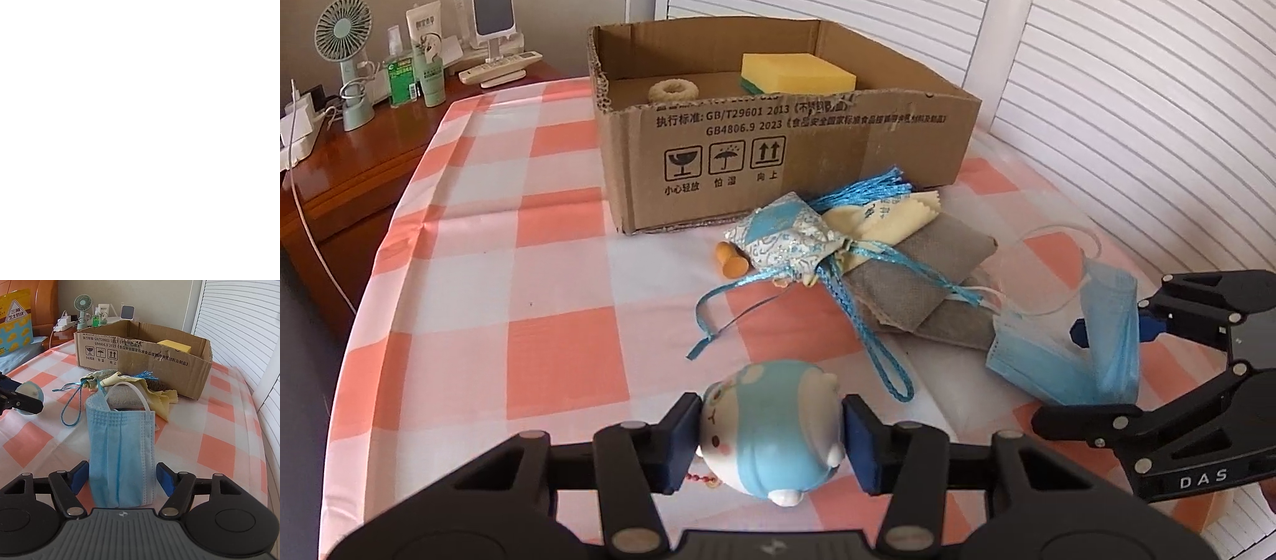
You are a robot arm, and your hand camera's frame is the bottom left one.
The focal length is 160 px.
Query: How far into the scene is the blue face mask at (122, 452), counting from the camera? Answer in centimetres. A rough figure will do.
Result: The blue face mask at (122, 452) sits 12 centimetres from the camera.
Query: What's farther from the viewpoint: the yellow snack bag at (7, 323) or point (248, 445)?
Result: Between the yellow snack bag at (7, 323) and point (248, 445), the object deeper in the scene is the yellow snack bag at (7, 323).
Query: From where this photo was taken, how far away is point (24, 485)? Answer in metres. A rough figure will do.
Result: In camera coordinates, point (24, 485) has a depth of 0.07 metres.
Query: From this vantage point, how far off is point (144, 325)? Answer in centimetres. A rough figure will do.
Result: The range from the camera to point (144, 325) is 43 centimetres.
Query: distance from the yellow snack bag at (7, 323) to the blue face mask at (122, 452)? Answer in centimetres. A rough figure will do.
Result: Going straight from the yellow snack bag at (7, 323) to the blue face mask at (122, 452) covers 81 centimetres.
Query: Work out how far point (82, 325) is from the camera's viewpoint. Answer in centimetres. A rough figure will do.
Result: The camera sees point (82, 325) at a depth of 73 centimetres.
